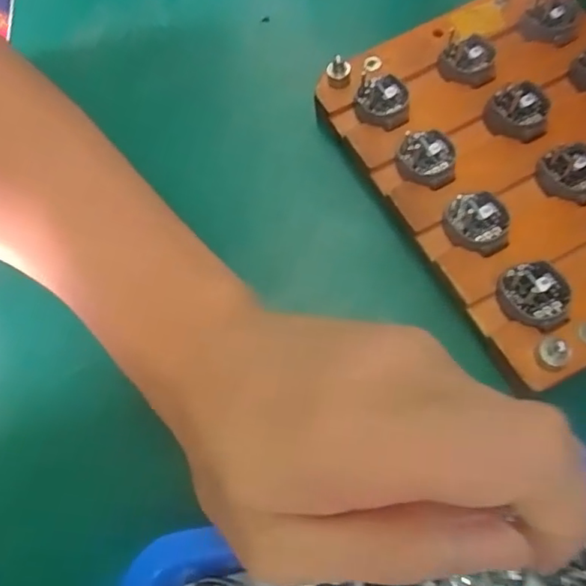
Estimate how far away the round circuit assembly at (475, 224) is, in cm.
23.8
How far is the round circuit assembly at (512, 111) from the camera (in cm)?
25.8
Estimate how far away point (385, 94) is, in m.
0.266
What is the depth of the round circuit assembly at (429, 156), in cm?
25.4
